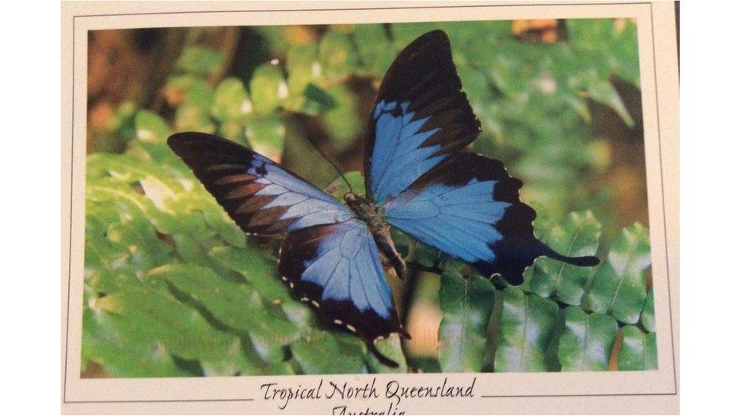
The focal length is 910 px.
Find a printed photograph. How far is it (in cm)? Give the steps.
Location: (368, 200)
Opposite edges: (86, 204), (645, 195)
Size in pixels = sqrt((645 - 86)^2 + (204 - 195)^2) = 559 px
Actual size ≈ 13.1 cm
Depth = focal length * actual size / size in pixels = 910 * 13.1 / 559 = 21.3 cm
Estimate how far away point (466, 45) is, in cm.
22.7
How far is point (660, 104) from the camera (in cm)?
22.4
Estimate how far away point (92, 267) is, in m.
0.216
